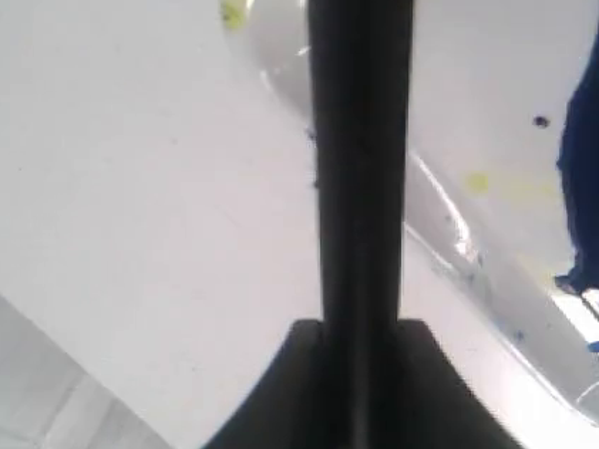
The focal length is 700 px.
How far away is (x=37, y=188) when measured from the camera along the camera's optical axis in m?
0.313

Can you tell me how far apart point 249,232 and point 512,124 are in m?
0.125

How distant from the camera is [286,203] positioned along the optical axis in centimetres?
22.4

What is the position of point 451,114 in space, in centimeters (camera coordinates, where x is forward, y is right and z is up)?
(15.4, 3.4, 2.5)

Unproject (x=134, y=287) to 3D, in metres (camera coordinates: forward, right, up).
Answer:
(0.365, -0.083, -0.032)

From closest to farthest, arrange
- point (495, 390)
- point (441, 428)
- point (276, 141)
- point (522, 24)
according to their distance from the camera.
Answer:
point (441, 428)
point (522, 24)
point (276, 141)
point (495, 390)

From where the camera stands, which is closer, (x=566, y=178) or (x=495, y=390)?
(x=566, y=178)

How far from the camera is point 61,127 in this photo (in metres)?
0.253

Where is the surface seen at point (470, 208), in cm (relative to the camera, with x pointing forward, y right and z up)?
(17.8, 4.4, 0.4)

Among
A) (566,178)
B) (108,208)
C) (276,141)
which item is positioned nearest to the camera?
(566,178)

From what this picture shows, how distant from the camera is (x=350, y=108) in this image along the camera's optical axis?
0.078 meters

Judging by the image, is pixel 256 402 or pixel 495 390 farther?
pixel 495 390

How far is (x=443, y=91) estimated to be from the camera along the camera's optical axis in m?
0.150

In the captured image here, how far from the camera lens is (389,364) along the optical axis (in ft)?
0.338

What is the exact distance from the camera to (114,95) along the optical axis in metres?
0.219

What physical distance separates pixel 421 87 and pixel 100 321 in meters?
0.348

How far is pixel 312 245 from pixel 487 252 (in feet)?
0.224

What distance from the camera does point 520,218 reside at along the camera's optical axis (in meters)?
0.173

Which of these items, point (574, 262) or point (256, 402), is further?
point (574, 262)

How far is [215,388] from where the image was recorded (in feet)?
1.507

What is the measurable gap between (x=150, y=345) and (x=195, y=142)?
25.5 centimetres

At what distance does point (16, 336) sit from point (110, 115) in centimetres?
44.5
